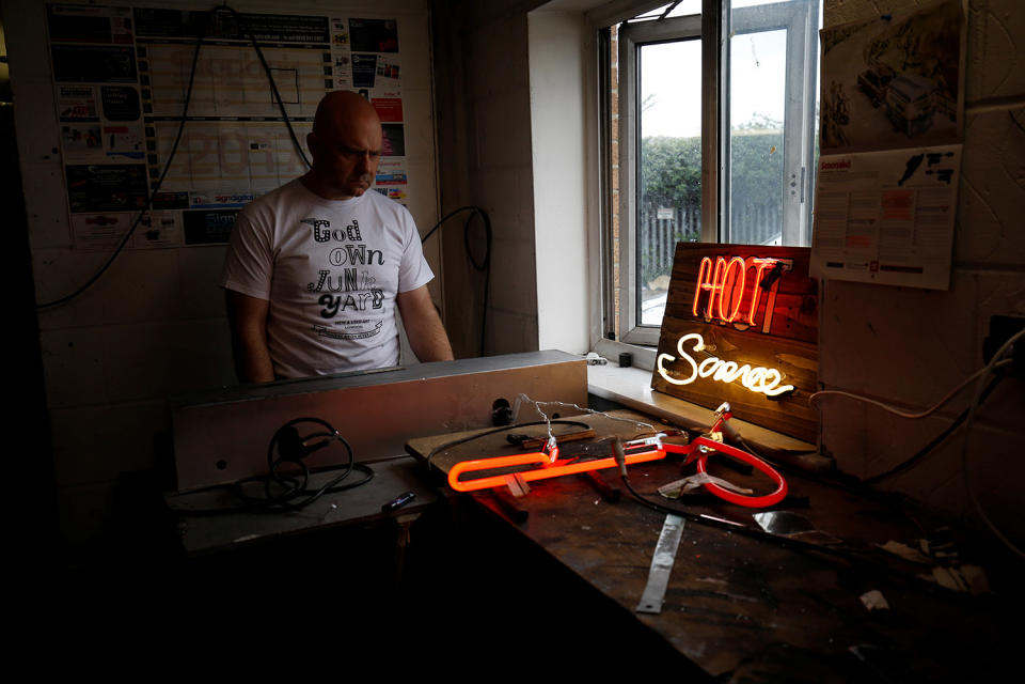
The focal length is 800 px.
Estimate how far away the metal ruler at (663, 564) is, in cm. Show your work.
Opposite edges: (677, 516), (647, 613)
Real span ~ 16.6 cm
Span in pixels = sqrt((677 - 647)**2 + (613 - 516)**2) = 102 px
Distance = focal length * real span / span in pixels = 800 * 16.6 / 102 = 130.2 cm
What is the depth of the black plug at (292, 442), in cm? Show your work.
Opposite edges: (291, 425), (291, 461)
Real span ~ 8.5 cm
Span in pixels = 461 - 425 = 36 px
Distance = focal length * real span / span in pixels = 800 * 8.5 / 36 = 188.9 cm
